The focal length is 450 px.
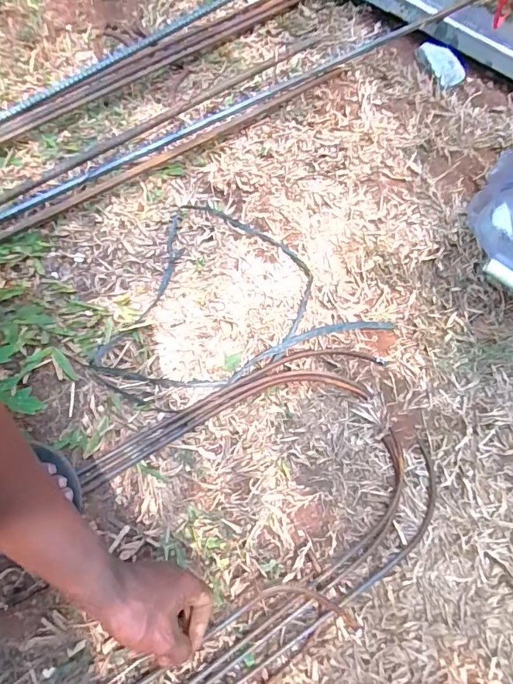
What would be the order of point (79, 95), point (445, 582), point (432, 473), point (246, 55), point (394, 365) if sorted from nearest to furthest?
point (445, 582) < point (432, 473) < point (394, 365) < point (79, 95) < point (246, 55)

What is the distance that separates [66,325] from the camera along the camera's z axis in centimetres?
58.8

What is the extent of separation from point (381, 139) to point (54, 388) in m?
0.64

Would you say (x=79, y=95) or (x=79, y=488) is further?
(x=79, y=95)

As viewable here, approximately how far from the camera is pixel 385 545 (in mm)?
569

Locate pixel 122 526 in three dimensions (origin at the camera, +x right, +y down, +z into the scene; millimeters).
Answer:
(-163, 223, 546)

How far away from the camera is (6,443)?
320 millimetres

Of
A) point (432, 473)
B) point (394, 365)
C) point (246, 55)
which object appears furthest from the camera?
point (246, 55)

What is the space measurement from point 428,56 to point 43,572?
3.192 feet

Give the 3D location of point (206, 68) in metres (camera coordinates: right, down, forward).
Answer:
(-0.092, -0.500, 0.824)

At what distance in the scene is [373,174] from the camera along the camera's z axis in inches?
28.89

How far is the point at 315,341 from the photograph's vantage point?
0.66 m

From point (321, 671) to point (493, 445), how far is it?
36.9 centimetres

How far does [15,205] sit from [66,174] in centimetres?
8.6

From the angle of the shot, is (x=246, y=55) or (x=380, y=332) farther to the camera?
(x=246, y=55)

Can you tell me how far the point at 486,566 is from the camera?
555 mm

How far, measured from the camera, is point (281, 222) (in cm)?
69.9

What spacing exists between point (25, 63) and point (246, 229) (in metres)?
0.54

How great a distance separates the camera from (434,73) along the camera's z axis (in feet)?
2.65

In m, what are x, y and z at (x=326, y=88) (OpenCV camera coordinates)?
(0.122, -0.441, 0.782)

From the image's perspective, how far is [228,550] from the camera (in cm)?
55.5

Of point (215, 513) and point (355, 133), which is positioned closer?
point (215, 513)

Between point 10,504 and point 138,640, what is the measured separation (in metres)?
0.17
